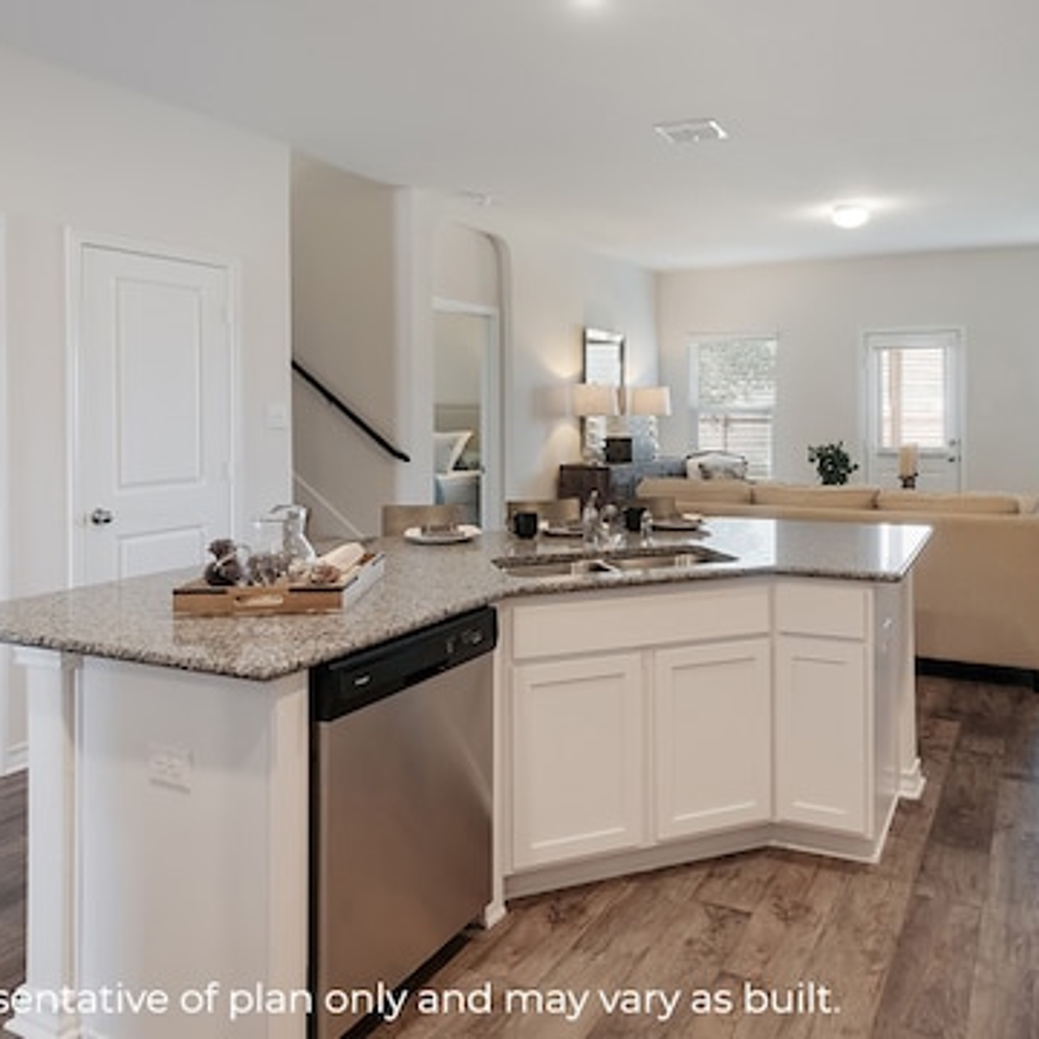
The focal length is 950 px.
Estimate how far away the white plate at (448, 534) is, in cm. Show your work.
Edge pixels: (402, 538), (481, 533)
Actual size ≈ 27.1 cm
Apparent size = √((481 - 402)² + (538 - 533)²) = 79 px
Distance = focal length × actual size / apparent size = 950 × 27.1 / 79 = 325.9 cm
